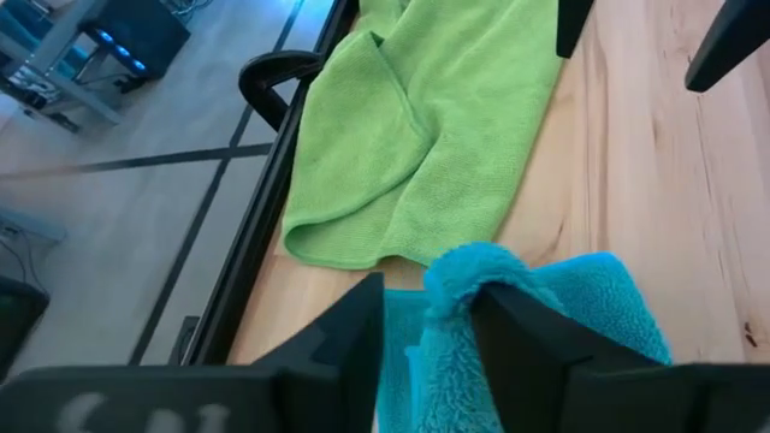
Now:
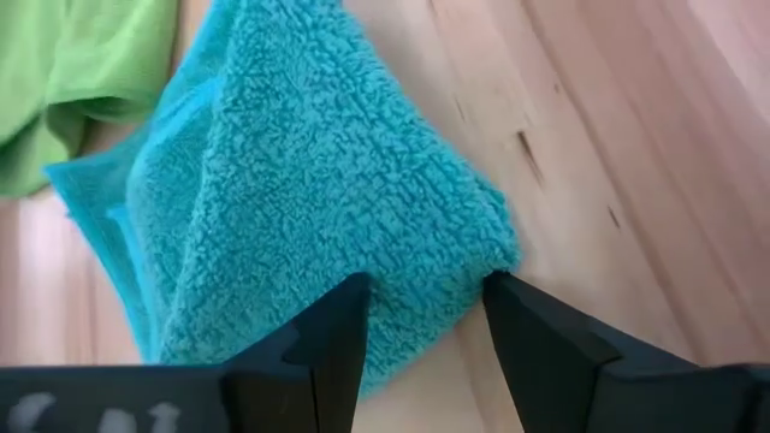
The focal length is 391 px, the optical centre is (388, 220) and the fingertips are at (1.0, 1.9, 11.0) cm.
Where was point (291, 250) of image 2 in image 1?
out of view
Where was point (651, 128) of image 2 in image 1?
out of view
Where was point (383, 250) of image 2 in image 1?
out of view
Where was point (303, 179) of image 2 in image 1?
out of view
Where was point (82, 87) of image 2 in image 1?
[425, 251]
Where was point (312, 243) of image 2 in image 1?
out of view
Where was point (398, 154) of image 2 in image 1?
out of view
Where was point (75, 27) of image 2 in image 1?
[416, 182]
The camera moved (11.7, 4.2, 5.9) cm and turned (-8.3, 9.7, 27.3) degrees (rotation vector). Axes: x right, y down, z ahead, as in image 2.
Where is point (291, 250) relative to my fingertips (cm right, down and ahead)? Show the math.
In image 1: out of view, so can't triangulate
Estimated depth ≈ 12.0 cm
Right of the camera = (x - centre x) · depth / focal length = (291 - 388) · 12.0 / 391 = -3.0 cm
Down from the camera = (y - centre y) · depth / focal length = (250 - 220) · 12.0 / 391 = 0.9 cm
Offset = (right, down, depth) - fingertips = (-3.0, 0.9, 12.0) - (1.0, 1.9, 11.0) = (-4.0, -1.0, 1.0) cm
Between the fingers? maybe
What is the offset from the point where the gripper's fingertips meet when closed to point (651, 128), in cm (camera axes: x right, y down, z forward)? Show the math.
In image 1: out of view, so can't triangulate
Estimated depth ≈ 9.8 cm
Right of the camera = (x - centre x) · depth / focal length = (651 - 388) · 9.8 / 391 = 6.6 cm
Down from the camera = (y - centre y) · depth / focal length = (128 - 220) · 9.8 / 391 = -2.3 cm
Offset = (right, down, depth) - fingertips = (6.6, -2.3, 9.8) - (1.0, 1.9, 11.0) = (5.6, -4.2, -1.2) cm
Between the fingers? no
